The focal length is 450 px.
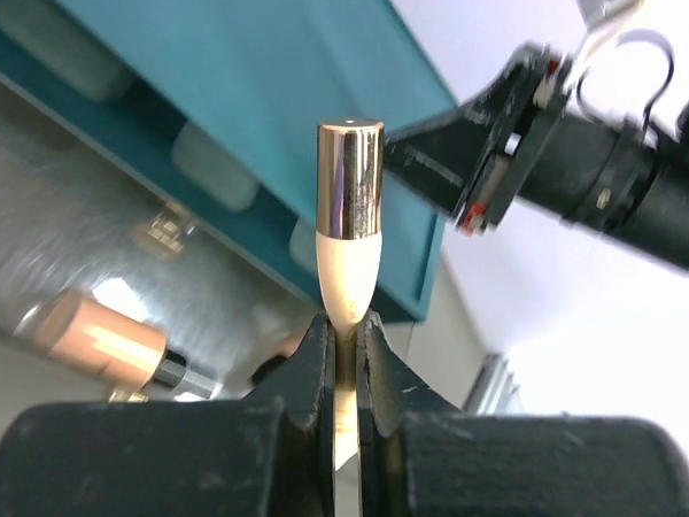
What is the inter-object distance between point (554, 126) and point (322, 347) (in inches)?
7.19

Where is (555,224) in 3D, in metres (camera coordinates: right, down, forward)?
(0.299, -0.048, 0.633)

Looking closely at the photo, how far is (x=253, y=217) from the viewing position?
0.33 m

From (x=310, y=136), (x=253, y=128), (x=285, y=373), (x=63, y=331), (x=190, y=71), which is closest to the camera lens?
(x=285, y=373)

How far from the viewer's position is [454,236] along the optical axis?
0.72 meters

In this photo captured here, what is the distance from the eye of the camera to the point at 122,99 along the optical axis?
26.9 centimetres

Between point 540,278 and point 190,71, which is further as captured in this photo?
point 540,278

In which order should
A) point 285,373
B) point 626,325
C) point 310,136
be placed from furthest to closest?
point 626,325
point 310,136
point 285,373

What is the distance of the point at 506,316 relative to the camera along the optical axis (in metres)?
0.75

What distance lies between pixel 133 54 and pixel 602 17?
21.7 cm

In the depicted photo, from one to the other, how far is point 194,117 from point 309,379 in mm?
173

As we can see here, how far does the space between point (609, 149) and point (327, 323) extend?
190mm

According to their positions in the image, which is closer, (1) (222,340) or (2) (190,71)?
(2) (190,71)

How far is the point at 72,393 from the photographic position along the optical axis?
0.970 ft

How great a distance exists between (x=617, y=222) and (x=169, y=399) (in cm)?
25.8

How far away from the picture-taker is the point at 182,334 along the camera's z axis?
359mm

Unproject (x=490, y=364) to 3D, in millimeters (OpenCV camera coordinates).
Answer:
(252, 183, 768)

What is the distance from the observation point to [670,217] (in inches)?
8.86

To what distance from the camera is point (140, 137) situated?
0.898 feet

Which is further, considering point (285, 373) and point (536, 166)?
point (536, 166)

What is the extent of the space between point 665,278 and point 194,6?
64.2 cm

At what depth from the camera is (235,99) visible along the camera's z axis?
239 millimetres

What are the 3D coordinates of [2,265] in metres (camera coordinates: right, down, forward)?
(-0.214, 0.005, 0.278)
